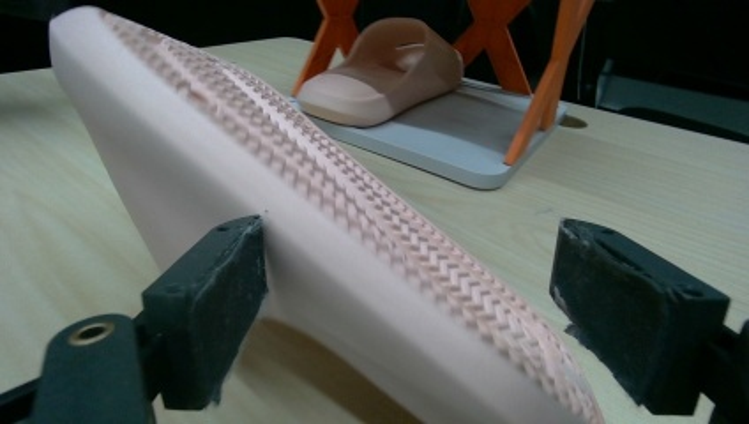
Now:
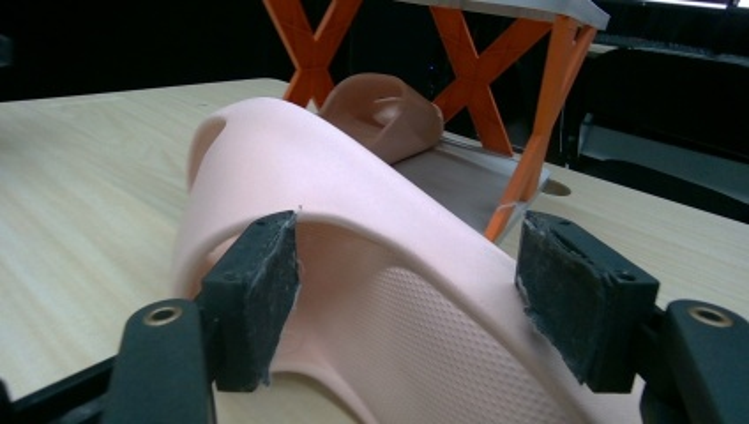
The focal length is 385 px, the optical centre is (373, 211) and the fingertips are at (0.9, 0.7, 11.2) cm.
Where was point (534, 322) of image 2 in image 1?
[555, 148]
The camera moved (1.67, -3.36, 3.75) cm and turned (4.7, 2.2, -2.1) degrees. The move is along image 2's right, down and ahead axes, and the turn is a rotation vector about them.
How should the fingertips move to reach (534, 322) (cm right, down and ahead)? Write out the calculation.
Same point in image 1: (555, 148)
Lens distortion: small
Corrected for the turn = (555, 148) rotated by (-4.7, -2.2, 2.1) degrees = (537, 187)
Parallax in y = 187 − 322 = -135 px
Pixels from centre = 187 − 211 = -24 px
Depth = (focal length × move down − pixels from centre × move ahead) ÷ parallax = (385 × (-3.36) − (-24) × 3.75) ÷ (-135) = (-1293.6 − (-90)) ÷ (-135) = -1203.6 ÷ (-135) = 8.9 cm
Right of the camera = (x − centre x) × depth ÷ focal length = (534 − 373) × 8.9 ÷ 385 = 3.7 cm
Down from the camera = (y − centre y) × depth ÷ focal length = (322 − 211) × 8.9 ÷ 385 = 2.6 cm
From the fingertips = (right, down, depth) − fingertips = (3.7, 2.6, 8.9) − (0.9, 0.7, 11.2) = (2.8, 1.9, -2.3) cm
Between the fingers? maybe
